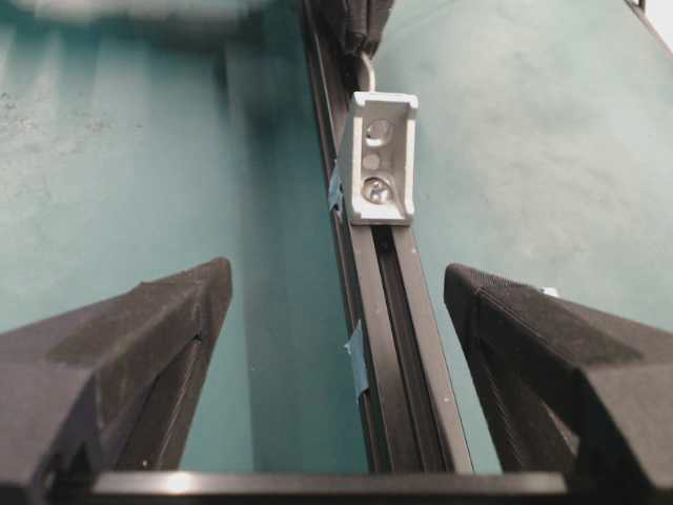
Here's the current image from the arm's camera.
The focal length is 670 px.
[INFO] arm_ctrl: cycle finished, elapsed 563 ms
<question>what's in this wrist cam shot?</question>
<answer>Two dark gripper fingers on either side of a slotted dark rail with a pale metal bracket on it, over a green-blue surface.</answer>
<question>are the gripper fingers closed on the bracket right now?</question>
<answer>No, the fingers are open and not touching it.</answer>
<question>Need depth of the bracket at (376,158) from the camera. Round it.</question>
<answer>21 centimeters.</answer>
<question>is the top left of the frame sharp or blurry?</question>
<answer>Blurry, with smeared reflections</answer>
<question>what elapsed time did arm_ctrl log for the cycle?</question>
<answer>563 ms</answer>
